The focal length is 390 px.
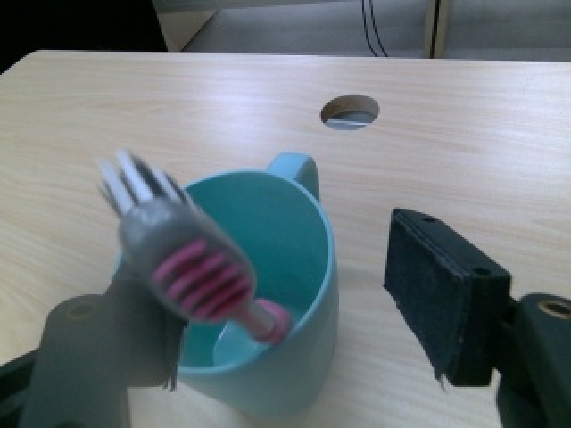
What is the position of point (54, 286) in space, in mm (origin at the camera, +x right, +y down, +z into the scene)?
(-175, 55, 281)

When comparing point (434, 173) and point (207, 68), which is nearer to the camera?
point (434, 173)

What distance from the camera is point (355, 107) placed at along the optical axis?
36.3 cm

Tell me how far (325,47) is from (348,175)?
1.594 m

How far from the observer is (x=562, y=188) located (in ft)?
0.832

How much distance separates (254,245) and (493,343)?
0.453 feet

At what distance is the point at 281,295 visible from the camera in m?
0.226

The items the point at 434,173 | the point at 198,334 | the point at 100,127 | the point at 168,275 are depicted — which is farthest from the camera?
the point at 100,127

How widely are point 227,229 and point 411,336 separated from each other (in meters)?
0.114

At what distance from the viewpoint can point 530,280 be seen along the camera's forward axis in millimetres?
221

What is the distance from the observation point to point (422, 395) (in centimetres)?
19.4

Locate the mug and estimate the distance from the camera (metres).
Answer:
[282,259], 0.205 metres

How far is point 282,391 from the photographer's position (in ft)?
0.503

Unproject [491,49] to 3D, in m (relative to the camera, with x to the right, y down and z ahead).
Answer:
(0.728, -0.586, 1.421)

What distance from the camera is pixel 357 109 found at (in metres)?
0.363

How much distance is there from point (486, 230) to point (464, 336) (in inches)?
7.63

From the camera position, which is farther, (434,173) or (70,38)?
(70,38)

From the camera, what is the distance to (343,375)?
0.206 metres

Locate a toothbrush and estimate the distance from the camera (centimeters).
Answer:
(184, 259), 6.9 centimeters
